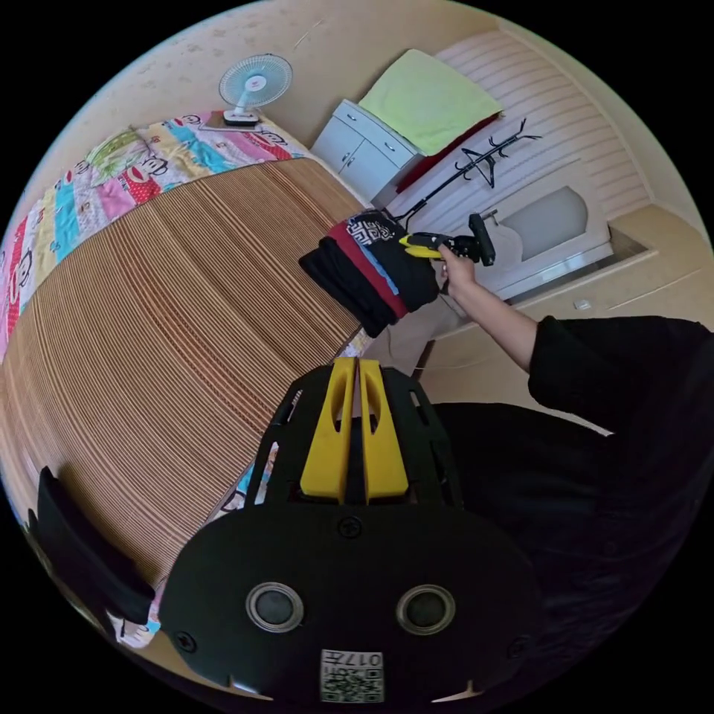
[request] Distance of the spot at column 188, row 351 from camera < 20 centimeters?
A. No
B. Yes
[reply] A
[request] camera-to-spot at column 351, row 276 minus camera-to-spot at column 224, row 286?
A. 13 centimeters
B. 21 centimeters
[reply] A
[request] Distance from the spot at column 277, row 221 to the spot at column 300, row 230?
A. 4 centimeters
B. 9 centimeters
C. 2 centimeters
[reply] B
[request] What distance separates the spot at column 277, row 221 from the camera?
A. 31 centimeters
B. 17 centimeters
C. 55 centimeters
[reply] C
